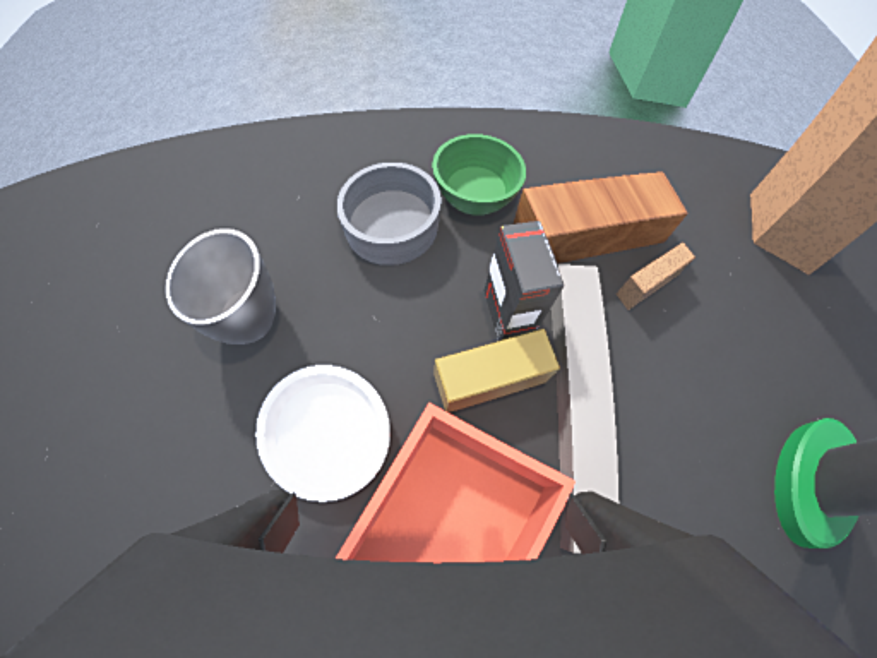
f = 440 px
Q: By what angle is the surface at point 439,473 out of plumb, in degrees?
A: 90 deg.
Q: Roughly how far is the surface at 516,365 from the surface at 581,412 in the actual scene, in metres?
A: 0.041m.
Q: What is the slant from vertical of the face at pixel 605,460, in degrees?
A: 90 deg.
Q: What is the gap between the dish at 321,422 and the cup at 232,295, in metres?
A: 0.029m.
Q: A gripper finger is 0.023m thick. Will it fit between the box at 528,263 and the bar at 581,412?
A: No.
